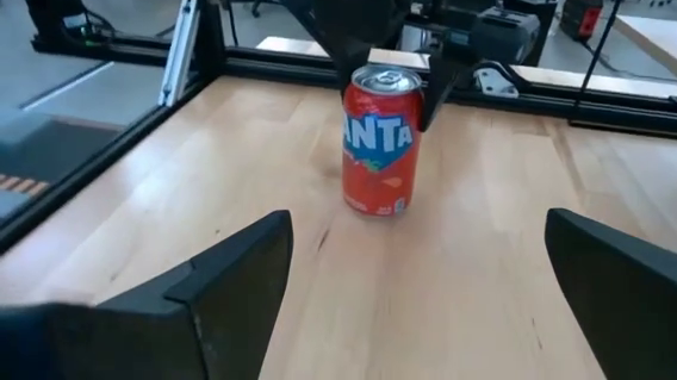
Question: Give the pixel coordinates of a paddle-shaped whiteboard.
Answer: The camera can't see the paddle-shaped whiteboard from here.

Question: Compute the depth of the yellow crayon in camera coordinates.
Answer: I can't spot any yellow crayon.

